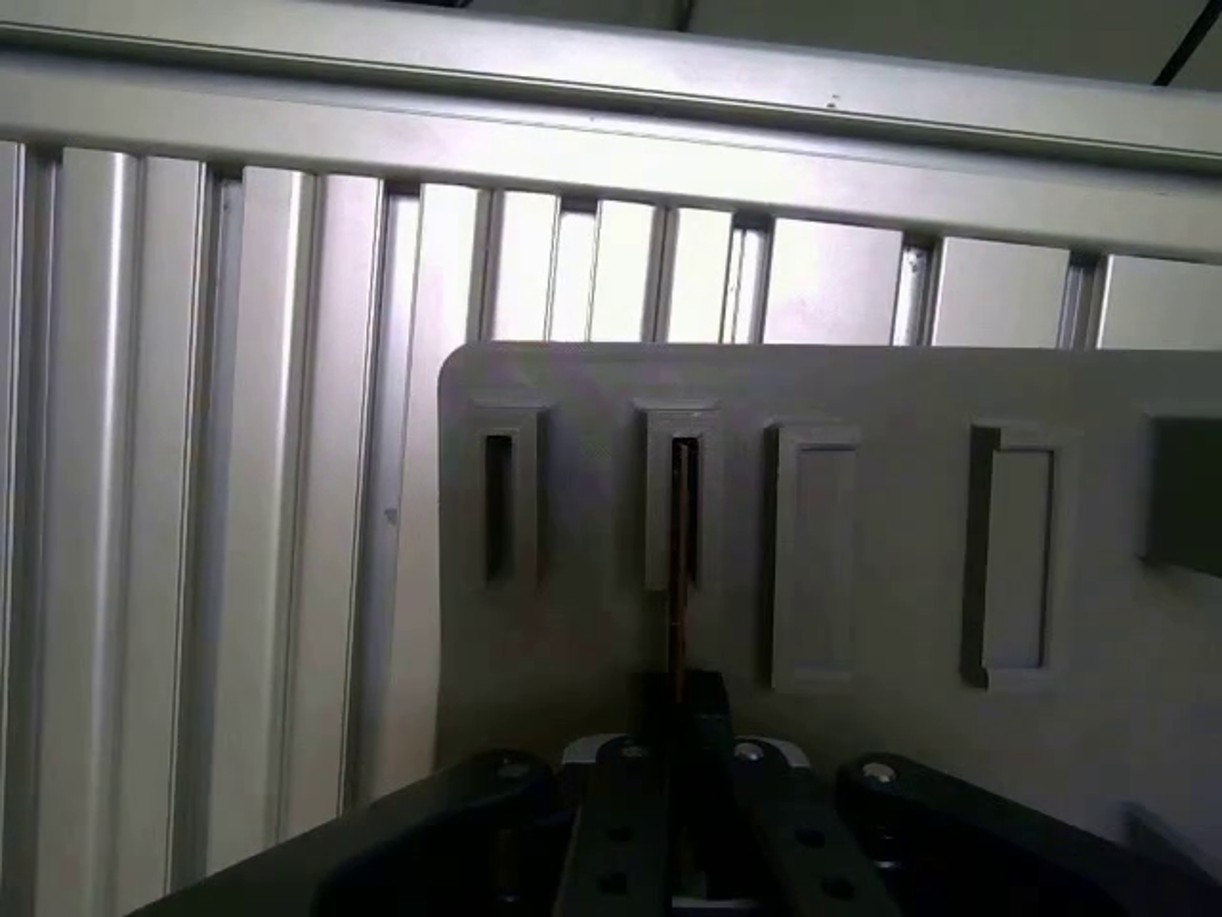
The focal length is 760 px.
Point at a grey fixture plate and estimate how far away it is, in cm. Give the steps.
Location: (1020, 658)
Endpoints: (827, 770), (834, 347)
Apparent size = sqrt((834 - 827)**2 + (770 - 347)**2) = 423 px
Actual size ~ 9.6 cm
Distance = focal length * actual size / apparent size = 760 * 9.6 / 423 = 17.2 cm
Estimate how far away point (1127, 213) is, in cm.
17.2
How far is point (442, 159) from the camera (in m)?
0.167
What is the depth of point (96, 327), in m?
0.169
